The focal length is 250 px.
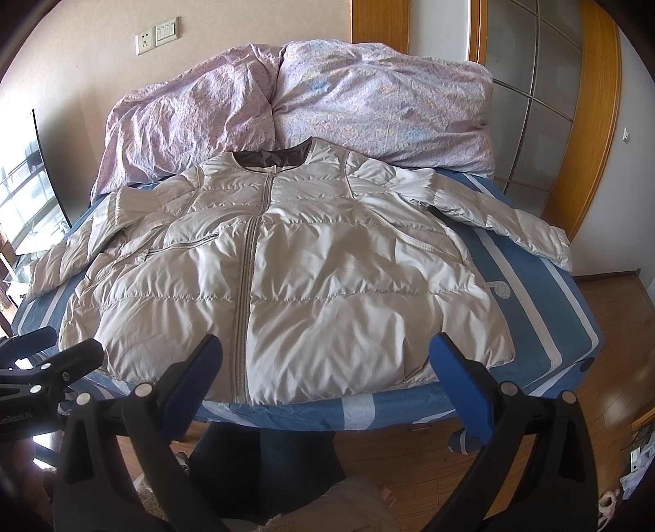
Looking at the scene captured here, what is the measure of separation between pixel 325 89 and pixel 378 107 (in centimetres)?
13.6

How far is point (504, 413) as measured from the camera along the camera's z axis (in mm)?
51

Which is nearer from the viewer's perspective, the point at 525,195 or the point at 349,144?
the point at 349,144

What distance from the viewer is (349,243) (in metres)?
0.272

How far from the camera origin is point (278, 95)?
1.686 ft

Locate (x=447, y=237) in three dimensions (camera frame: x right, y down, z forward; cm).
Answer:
(15.7, -3.9, 29.7)

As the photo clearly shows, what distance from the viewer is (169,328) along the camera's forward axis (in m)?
0.190

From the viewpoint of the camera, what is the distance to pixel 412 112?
47.6 cm

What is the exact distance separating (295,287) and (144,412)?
193 millimetres

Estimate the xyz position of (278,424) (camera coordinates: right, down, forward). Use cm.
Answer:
(-4.5, 15.0, 20.2)

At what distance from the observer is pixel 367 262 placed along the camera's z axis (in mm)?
260

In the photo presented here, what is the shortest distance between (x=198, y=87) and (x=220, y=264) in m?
0.552

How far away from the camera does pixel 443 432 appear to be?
703 millimetres

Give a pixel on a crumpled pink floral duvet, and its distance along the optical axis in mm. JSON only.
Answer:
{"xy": [311, 102], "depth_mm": 515}

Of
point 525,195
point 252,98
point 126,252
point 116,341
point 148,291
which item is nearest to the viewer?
point 116,341

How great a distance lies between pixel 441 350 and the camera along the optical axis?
0.313 feet

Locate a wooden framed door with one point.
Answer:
(545, 102)

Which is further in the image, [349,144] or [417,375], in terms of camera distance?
[349,144]

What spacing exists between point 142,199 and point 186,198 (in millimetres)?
115
